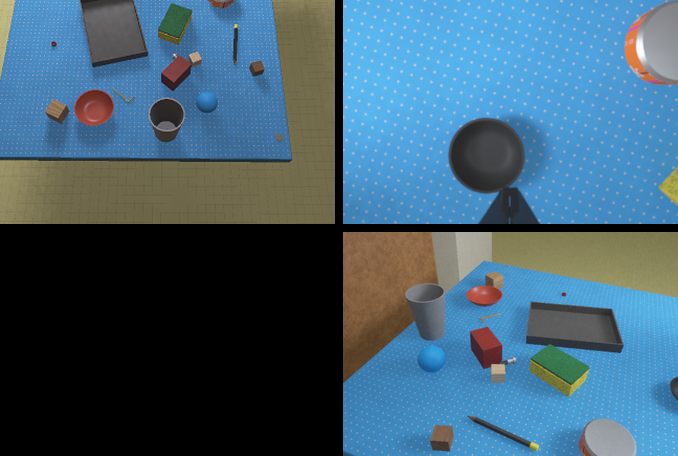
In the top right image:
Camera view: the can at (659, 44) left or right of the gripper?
right

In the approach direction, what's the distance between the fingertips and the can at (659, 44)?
3.9 inches

